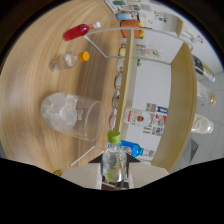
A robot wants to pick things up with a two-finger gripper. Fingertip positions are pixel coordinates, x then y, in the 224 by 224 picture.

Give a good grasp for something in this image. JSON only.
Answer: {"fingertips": [[63, 48], [66, 74]]}

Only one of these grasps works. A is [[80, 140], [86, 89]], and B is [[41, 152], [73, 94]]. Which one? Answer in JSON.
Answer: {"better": "A", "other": "slips"}

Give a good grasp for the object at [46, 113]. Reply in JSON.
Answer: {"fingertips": [[74, 142], [87, 92]]}

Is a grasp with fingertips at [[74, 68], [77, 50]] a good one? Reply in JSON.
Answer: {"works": true}

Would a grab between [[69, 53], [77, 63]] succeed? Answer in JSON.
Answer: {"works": true}

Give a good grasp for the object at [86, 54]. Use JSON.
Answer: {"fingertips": [[72, 49], [75, 67]]}

